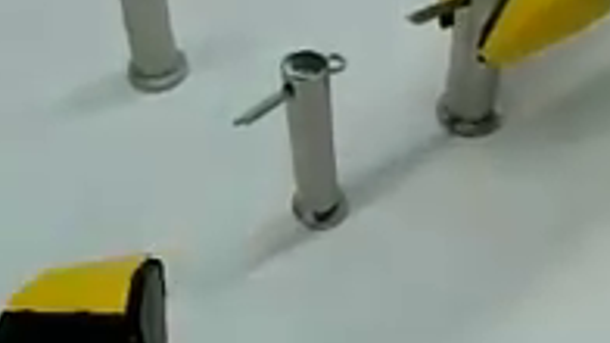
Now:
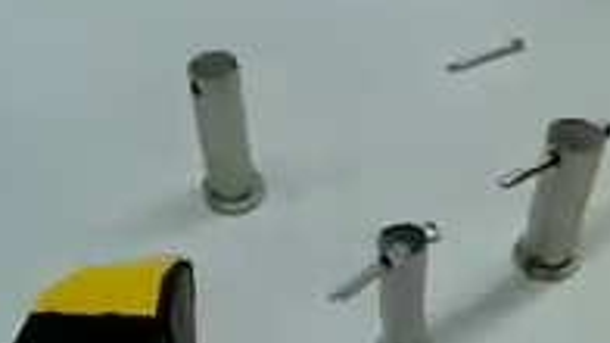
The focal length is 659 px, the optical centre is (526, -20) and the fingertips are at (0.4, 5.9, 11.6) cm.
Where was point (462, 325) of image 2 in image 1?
[382, 179]
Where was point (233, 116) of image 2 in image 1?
out of view
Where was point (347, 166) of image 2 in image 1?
[265, 37]
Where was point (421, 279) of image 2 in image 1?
[328, 114]
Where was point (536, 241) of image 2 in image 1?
[456, 97]
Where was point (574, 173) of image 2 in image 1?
[483, 11]
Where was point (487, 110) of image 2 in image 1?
out of view
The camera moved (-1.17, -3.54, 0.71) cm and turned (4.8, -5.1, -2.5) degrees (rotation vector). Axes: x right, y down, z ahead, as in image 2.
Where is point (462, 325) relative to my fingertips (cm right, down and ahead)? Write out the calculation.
Match in image 1: (382, 179)
Lens distortion: too large to triangulate
Depth by eye ≈ 21.0 cm
Right of the camera ≈ -2.3 cm
Down from the camera ≈ 12.2 cm
From the fingertips = (right, down, depth) − fingertips = (-2.3, 12.2, 21.0) − (0.4, 5.9, 11.6) = (-2.7, 6.3, 9.4) cm
Between the fingers? no
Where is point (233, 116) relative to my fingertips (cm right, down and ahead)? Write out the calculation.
Match in image 1: out of view, so can't triangulate
Depth by eye ≈ 22.0 cm
Right of the camera ≈ -10.7 cm
Down from the camera ≈ 4.9 cm
From the fingertips = (right, down, depth) − fingertips = (-10.7, 4.9, 22.0) − (0.4, 5.9, 11.6) = (-11.1, -1.0, 10.4) cm
Between the fingers? no
